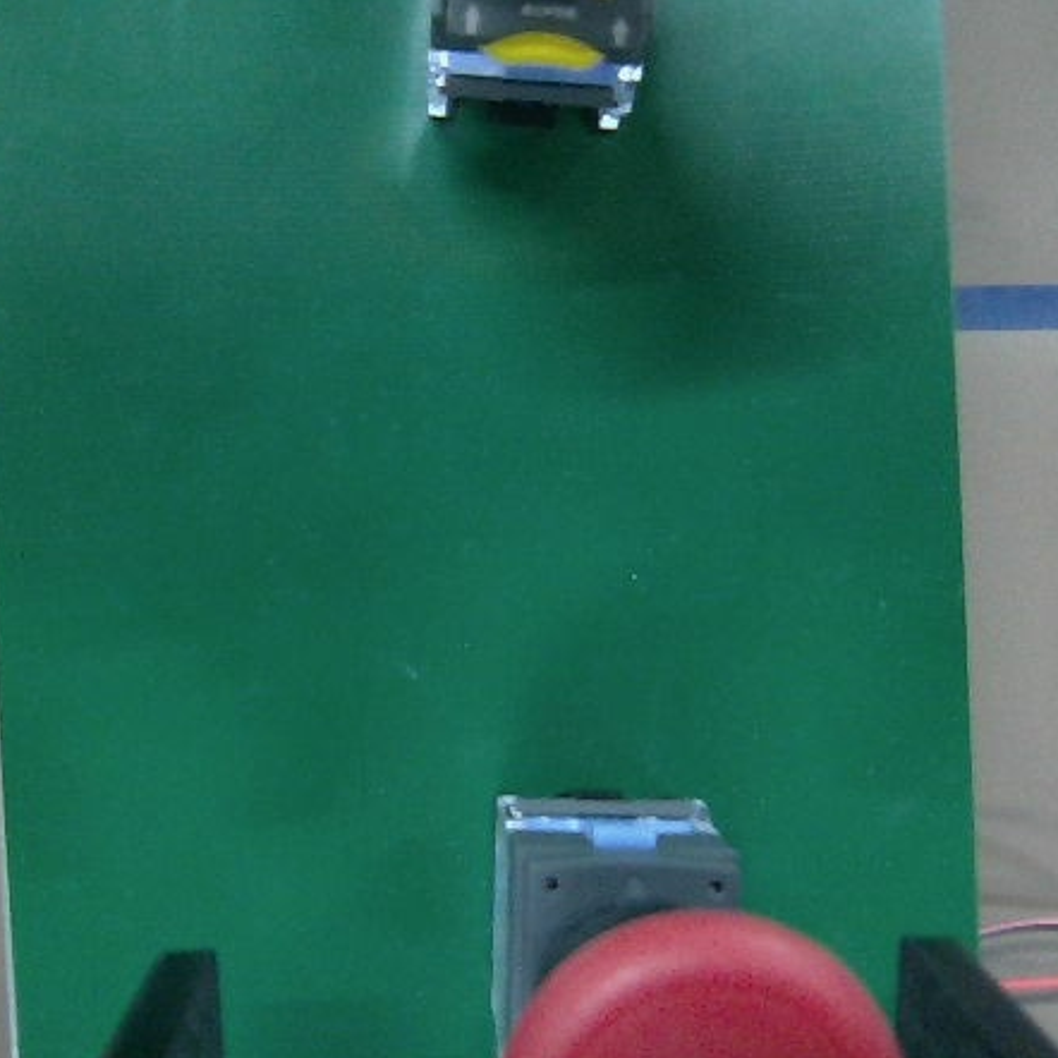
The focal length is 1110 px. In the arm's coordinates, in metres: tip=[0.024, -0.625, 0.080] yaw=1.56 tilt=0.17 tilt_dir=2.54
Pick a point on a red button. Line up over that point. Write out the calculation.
Red button: at (695, 1023)
Going straight down, the gripper lands at: (552, 970)
Offset right in the image ≈ 0.009 m
Offset up in the image ≈ 0.008 m, after correcting for the viewing angle (in raw pixels, the point is below the landing spot)
Image right, in the arm's axes = (cos(yaw), sin(yaw)) = (cos(1.56), sin(1.56)) = (0.011, 1.000)
Image up, in the arm's axes = (-sin(yaw), cos(yaw)) = (-1.000, 0.011)
Move = offset right · image right + offset up · image up = 0.009 · (0.011, 1.000) + 0.008 · (-1.000, 0.011) = (-0.008, 0.009) m
New position = tip + move = (0.024, -0.625) + (-0.008, 0.009) = (0.016, -0.616) m
Length of the move = √((-0.008)² + 0.009²) = 0.012 m
Already lined up (within 0.02 m)? 0.012 < 0.02, so yes
